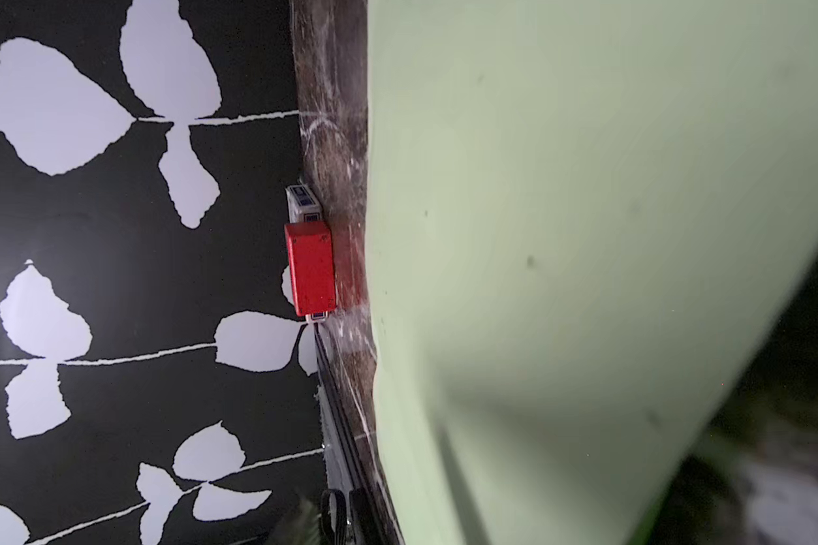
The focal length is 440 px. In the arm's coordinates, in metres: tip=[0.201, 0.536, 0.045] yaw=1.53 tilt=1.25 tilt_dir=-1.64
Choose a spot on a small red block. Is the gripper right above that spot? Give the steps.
Small red block: pixel (309, 242)
Spot straight below the gripper: (515, 477)
Offset right in the image ≈ -0.221 m
Offset up in the image ≈ -0.032 m (as if seen from straight overhead; perspective puts the point's pixel above the landing spot)
Image right, in the arm's axes = (cos(yaw), sin(yaw)) = (cos(1.53), sin(1.53)) = (0.041, 0.999)
Image up, in the arm's axes = (-sin(yaw), cos(yaw)) = (-0.999, 0.041)
Move = offset right · image right + offset up · image up = -0.221 · (0.041, 0.999) + (-0.032) · (-0.999, 0.041) = (0.023, -0.222) m
Goal = tip + move = (0.201, 0.536) + (0.023, -0.222) = (0.224, 0.314) m
Distance to move = √(0.023² + (-0.222)²) = 0.223 m
Lined up (within 0.02 m)? 0.223 ≥ 0.02, so no
